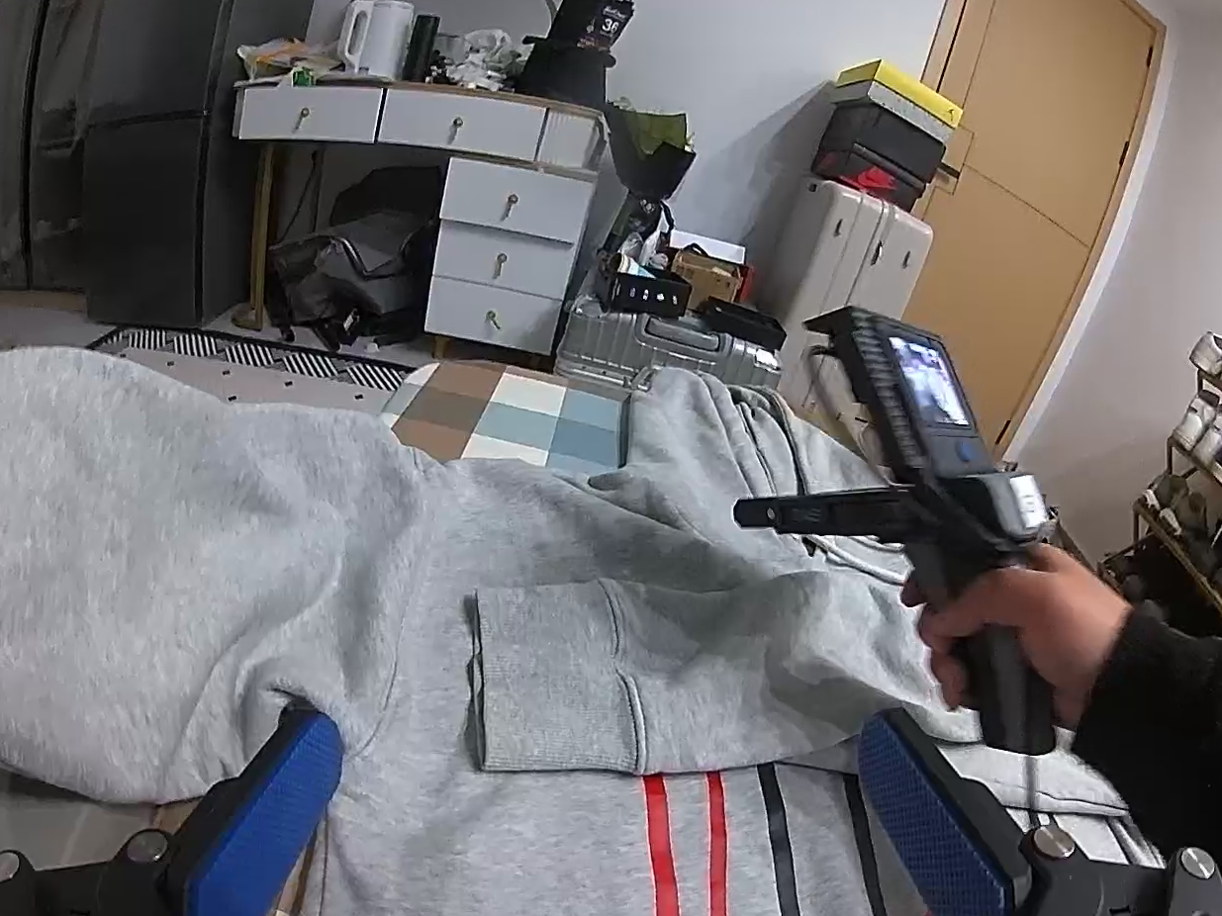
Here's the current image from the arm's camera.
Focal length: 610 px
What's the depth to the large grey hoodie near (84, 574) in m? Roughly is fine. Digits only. 0.16
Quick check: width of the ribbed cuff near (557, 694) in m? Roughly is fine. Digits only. 0.07
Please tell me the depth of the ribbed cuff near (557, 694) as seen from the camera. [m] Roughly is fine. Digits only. 0.29
